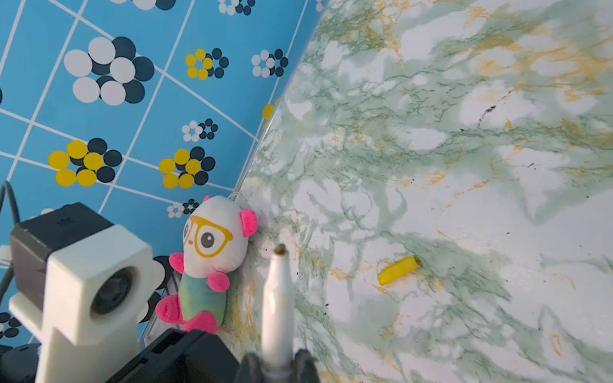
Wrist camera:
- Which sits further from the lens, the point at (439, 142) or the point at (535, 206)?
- The point at (439, 142)
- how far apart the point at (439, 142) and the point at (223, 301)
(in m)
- ~0.345 m
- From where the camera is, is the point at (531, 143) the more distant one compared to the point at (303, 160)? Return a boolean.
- False
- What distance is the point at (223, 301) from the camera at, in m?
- ~0.490 m
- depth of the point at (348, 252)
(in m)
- ~0.385 m
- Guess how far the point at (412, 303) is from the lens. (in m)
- ~0.324 m
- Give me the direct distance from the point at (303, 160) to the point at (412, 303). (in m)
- ~0.225 m
